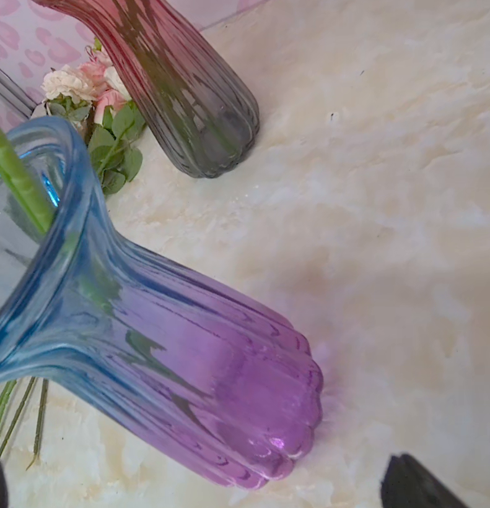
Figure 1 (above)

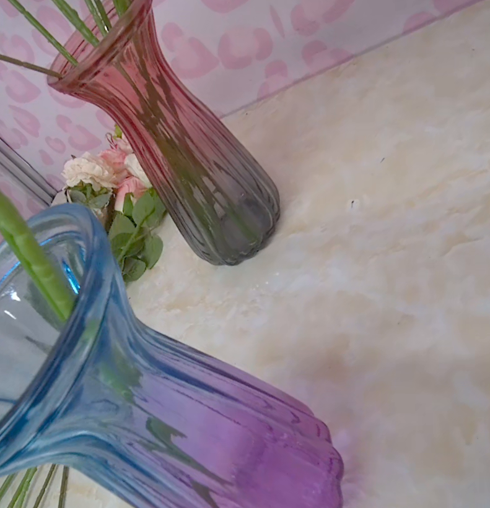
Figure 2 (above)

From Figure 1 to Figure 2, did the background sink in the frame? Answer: yes
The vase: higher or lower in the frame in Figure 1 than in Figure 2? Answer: higher
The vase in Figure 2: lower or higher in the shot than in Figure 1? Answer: lower
